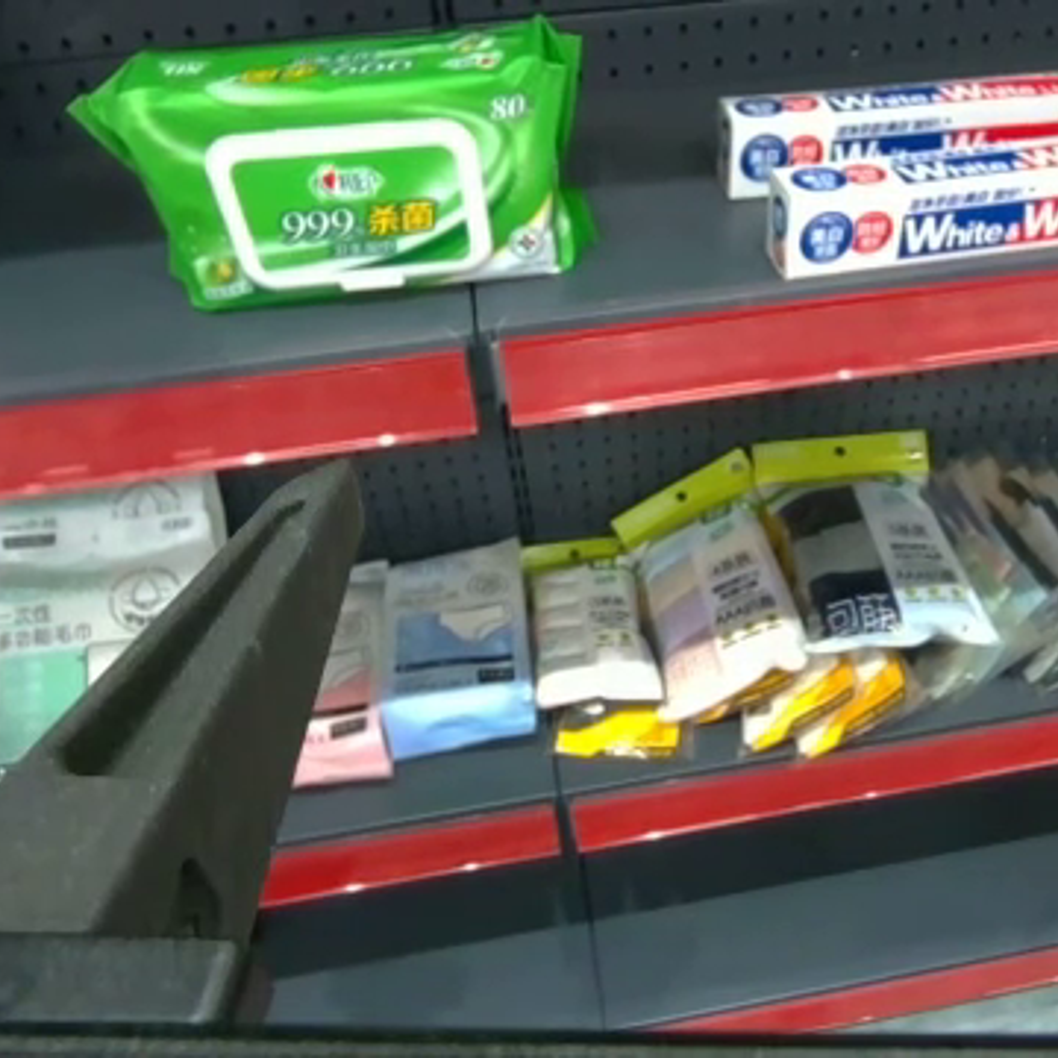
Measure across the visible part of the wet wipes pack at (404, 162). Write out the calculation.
Actual span ≈ 18.2 cm
Opposite edges: (142, 184), (561, 149)
Span in pixels = √((561 − 142)² + (184 − 149)²) = 420 px
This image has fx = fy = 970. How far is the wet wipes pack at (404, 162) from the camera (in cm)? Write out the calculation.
Distance = focal length × actual span / span in pixels = 970 × 18.2 / 420 = 42.0 cm
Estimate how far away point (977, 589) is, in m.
0.76
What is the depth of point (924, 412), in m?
0.89
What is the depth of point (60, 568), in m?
0.75
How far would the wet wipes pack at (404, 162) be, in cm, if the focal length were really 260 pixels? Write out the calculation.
Distance = focal length × actual span / span in pixels = 260 × 18.2 / 420 = 11.3 cm
